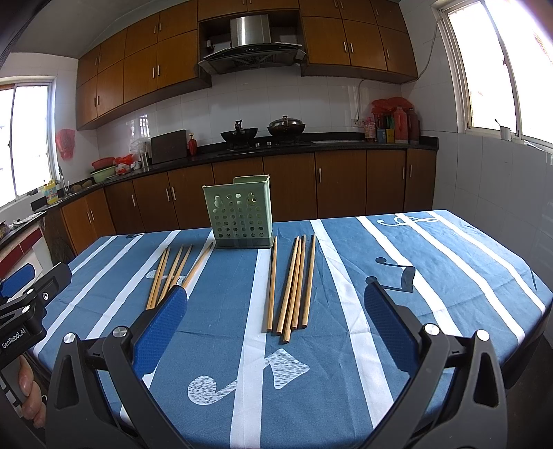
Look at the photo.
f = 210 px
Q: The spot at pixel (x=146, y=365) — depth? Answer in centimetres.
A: 5.9 centimetres
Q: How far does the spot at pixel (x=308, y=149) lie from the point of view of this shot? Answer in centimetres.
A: 142.4 centimetres
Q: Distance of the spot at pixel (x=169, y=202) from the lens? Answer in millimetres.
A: 1544 millimetres
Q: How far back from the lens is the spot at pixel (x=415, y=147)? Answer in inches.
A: 54.8 inches
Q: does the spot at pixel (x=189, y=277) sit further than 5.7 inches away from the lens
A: Yes
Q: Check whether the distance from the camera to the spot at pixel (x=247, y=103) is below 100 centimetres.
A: No
